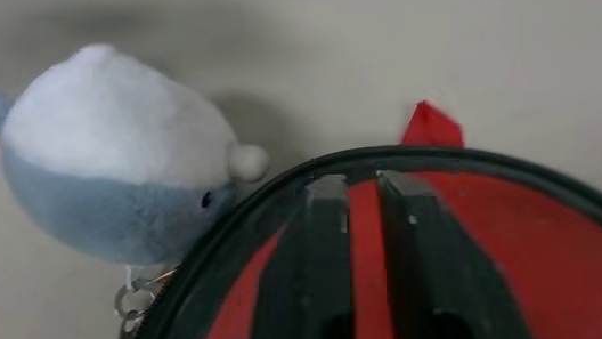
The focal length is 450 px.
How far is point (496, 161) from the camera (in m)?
0.167
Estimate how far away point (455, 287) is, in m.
0.064
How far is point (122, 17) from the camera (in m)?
0.273
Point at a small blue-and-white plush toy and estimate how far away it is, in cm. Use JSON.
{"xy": [122, 161], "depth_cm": 14.1}
